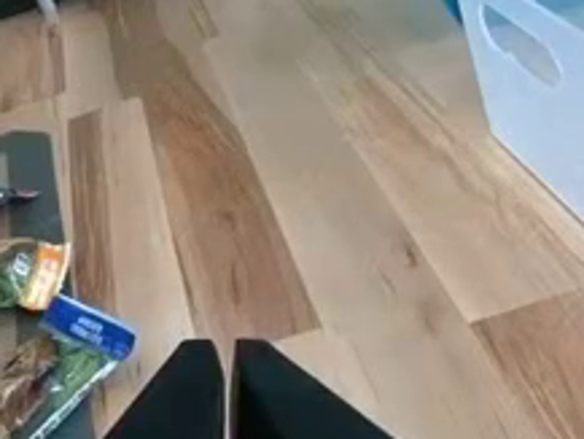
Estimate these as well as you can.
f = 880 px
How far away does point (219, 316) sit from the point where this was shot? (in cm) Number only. 32.1
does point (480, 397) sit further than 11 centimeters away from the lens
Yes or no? yes
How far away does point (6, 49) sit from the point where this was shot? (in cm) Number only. 60.8
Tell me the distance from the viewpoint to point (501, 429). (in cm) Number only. 25.7
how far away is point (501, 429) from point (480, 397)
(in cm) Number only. 1.4
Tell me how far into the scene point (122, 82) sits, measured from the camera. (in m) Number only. 0.510
